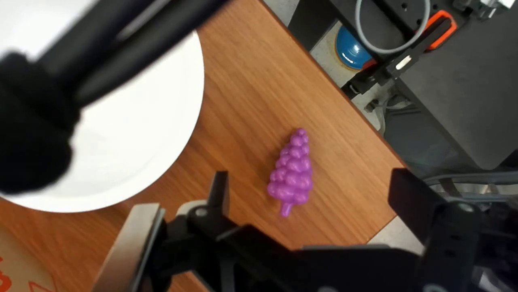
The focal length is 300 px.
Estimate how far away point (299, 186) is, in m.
0.277
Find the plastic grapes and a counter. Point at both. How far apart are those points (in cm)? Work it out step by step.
Plastic grapes: at (292, 174), depth ≈ 27.7 cm
Counter: at (247, 93), depth ≈ 30.1 cm
Difference in the image plane ≈ 9.1 cm
Depth difference = 30.1 − 27.7 = 2.4 cm
Distance = √(difference in the image plane² + depth difference²) = √(9.1² + 2.4²) = 9.4 cm
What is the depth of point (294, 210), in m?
0.309
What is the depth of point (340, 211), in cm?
31.1
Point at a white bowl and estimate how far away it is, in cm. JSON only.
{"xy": [137, 141], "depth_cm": 28.2}
